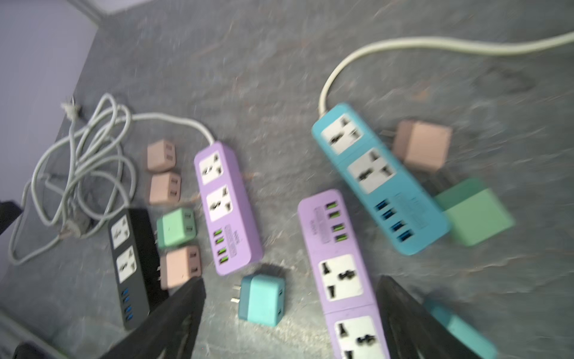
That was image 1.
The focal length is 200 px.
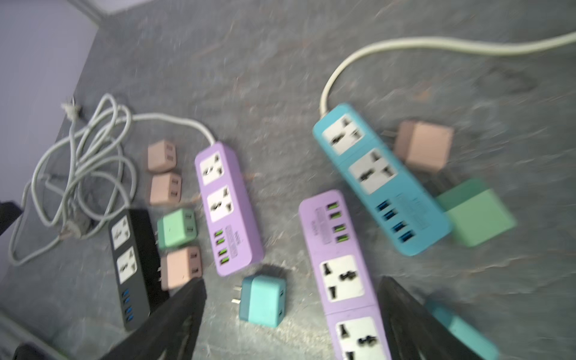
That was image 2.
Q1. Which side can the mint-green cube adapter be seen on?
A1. left

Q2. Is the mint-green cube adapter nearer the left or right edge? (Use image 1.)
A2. left

